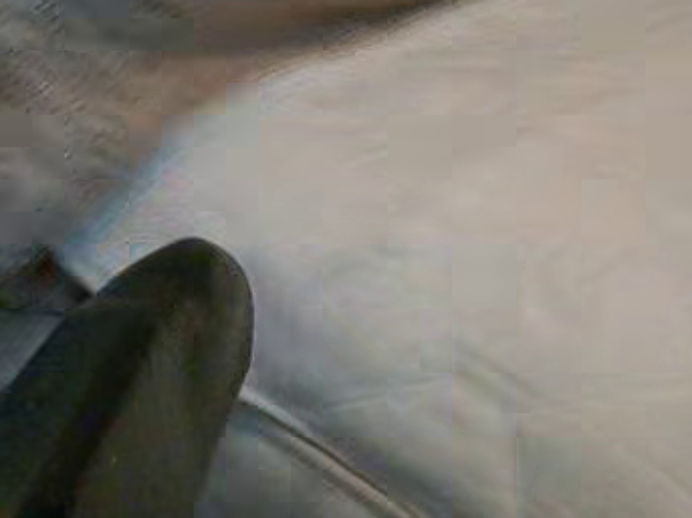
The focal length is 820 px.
(1) Can the camera see the sheet right now?
Solution: Yes.
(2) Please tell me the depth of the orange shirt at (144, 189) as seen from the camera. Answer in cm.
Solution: Not visible.
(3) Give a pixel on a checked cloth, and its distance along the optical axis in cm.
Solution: Checked cloth not visible.
(4) Looking at this photo, what's the depth of the surface at (604, 460) (cm)?
Solution: ~32.6 cm.
